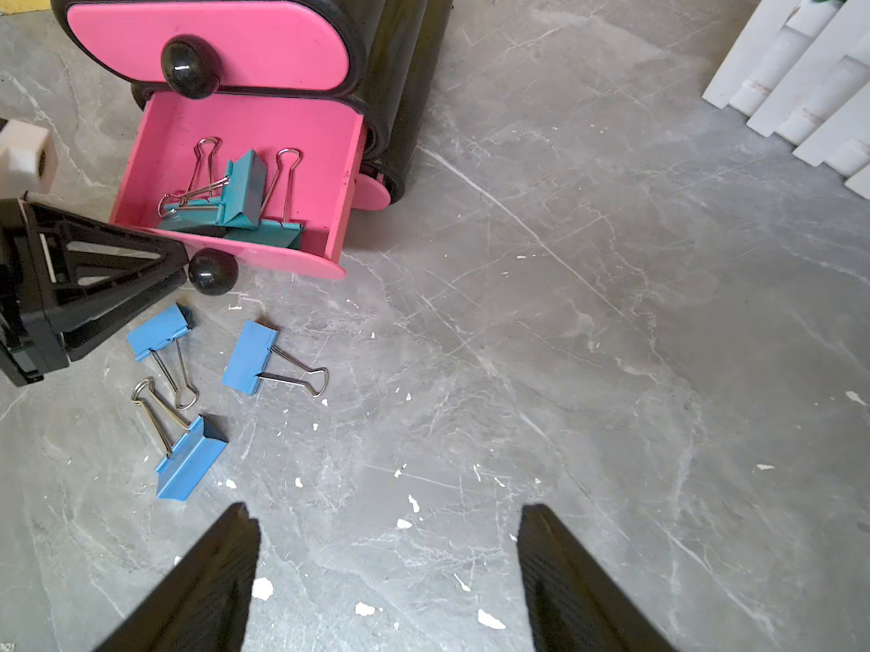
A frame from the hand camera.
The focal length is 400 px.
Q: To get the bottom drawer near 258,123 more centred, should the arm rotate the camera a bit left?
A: yes
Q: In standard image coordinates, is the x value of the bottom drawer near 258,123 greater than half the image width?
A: no
